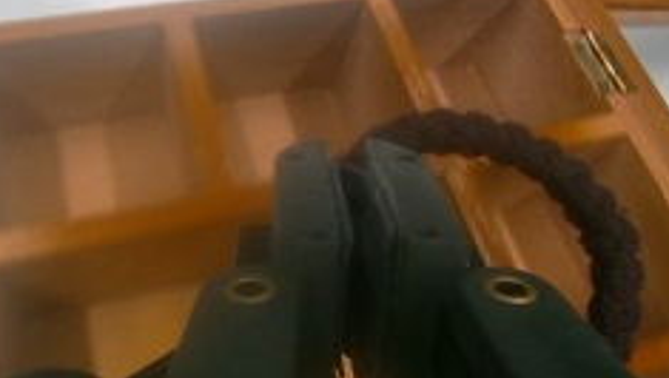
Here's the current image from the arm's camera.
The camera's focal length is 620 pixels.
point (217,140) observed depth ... 15.8 centimeters
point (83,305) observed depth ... 17.6 centimeters
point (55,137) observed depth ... 19.8 centimeters
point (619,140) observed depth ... 19.1 centimeters
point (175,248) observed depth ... 15.5 centimeters
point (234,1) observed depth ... 17.8 centimeters
